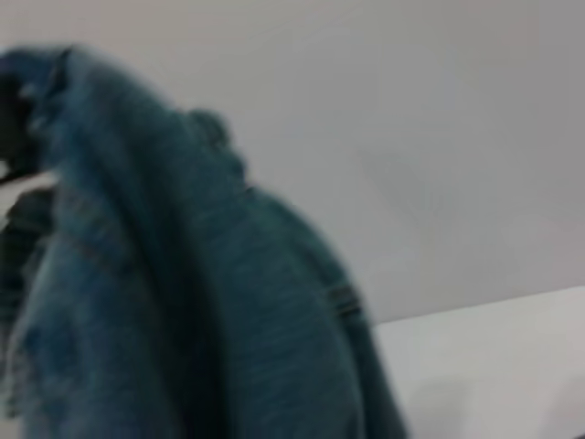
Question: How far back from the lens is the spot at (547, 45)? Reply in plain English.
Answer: The distance between the lens and the spot at (547, 45) is 33.5cm.

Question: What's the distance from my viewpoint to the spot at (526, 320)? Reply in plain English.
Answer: The photo places the spot at (526, 320) at a depth of 41.9cm.

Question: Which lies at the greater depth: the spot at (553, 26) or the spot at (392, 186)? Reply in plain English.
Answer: Between the spot at (553, 26) and the spot at (392, 186), the greater distance from the camera belongs to the spot at (392, 186).

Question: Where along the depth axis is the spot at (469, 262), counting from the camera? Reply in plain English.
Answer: The spot at (469, 262) sits 45.1cm from the camera.

